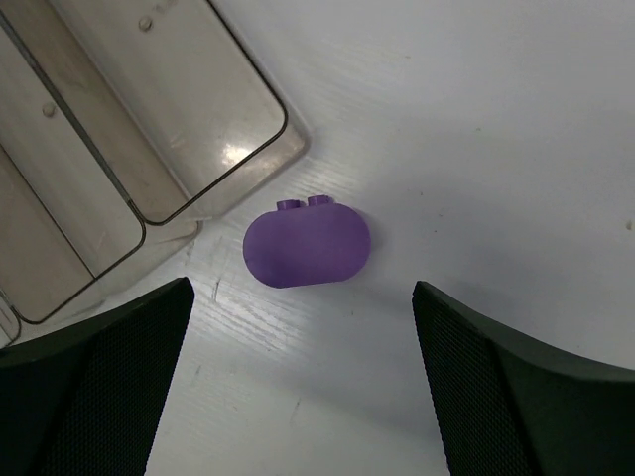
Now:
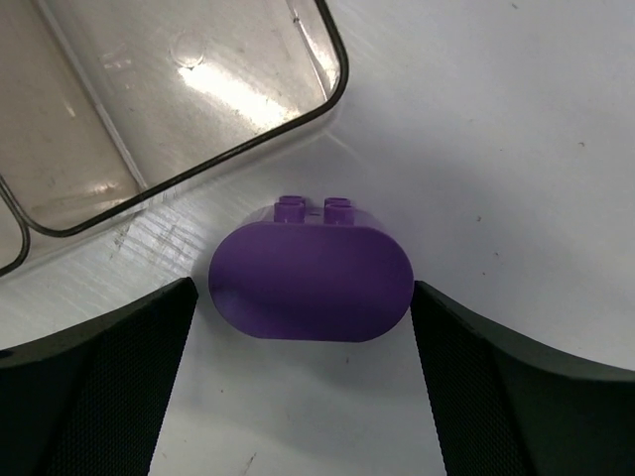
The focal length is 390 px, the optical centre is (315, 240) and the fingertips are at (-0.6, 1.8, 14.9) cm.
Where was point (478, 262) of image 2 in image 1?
[429, 223]
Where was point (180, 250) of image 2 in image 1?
[227, 252]
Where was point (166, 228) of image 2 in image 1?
[217, 238]
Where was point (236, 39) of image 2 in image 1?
[242, 114]
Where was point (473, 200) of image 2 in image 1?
[414, 181]
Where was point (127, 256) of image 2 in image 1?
[195, 261]
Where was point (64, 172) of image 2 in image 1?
[156, 199]
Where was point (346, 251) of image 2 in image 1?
[320, 220]
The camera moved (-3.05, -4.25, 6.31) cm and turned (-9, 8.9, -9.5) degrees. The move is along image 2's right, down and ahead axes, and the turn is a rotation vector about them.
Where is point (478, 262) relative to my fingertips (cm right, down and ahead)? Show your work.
Match in image 1: (429, 223)
Lens distortion: small
With the camera's turn undone = (429, 223) rotated by (9, -8.9, 9.5) degrees = (373, 176)
Parallax in x = 373 - 478 = -105 px
Pixels from centre = 373 - 315 = 58 px
Depth = (focal length * move right - pixels from centre * move ahead) / parallax = (390 * (-3.05) - 58 * 6.31) / (-105) = (-1189.5 - 365.98) / (-105) = -1555.48 / (-105) = 14.8 cm
Right of the camera = (x - centre x) * depth / focal length = (478 - 315) * 14.8 / 390 = 6.2 cm
Down from the camera = (y - centre y) * depth / focal length = (262 - 240) * 14.8 / 390 = 0.8 cm
From the fingertips = (right, down, depth) - fingertips = (6.2, 0.8, 14.8) - (-0.6, 1.8, 14.9) = (6.8, -1.0, -0.1) cm
Is that point where the fingertips would close? no
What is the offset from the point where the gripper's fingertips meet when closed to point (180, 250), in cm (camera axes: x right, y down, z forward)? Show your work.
Match in image 1: (227, 252)
Lens distortion: small
With the camera's turn undone = (227, 252) rotated by (9, -8.9, 9.5) degrees = (164, 169)
Parallax in y = 169 - 250 = -81 px
Pixels from centre = 169 - 240 = -71 px
Depth = (focal length * move down - pixels from centre * move ahead) / parallax = (390 * (-4.25) - (-71) * 6.31) / (-81) = (-1657.5 - (-448.01)) / (-81) = -1209.49 / (-81) = 14.9 cm
Right of the camera = (x - centre x) * depth / focal length = (180 - 315) * 14.9 / 390 = -5.2 cm
Down from the camera = (y - centre y) * depth / focal length = (250 - 240) * 14.9 / 390 = 0.4 cm
From the fingertips = (right, down, depth) - fingertips = (-5.2, 0.4, 14.9) - (-0.6, 1.8, 14.9) = (-4.6, -1.4, 0.0) cm
Is that point where the fingertips would close? maybe
